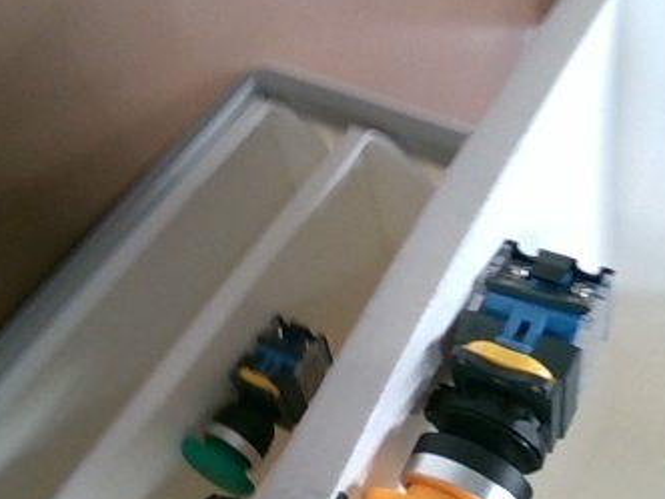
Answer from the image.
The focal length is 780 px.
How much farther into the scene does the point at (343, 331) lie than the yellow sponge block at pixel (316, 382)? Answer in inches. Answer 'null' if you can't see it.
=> null
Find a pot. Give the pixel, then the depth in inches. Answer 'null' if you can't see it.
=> null
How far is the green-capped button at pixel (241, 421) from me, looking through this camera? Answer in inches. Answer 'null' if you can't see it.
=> 14.1
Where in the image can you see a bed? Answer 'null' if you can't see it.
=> null
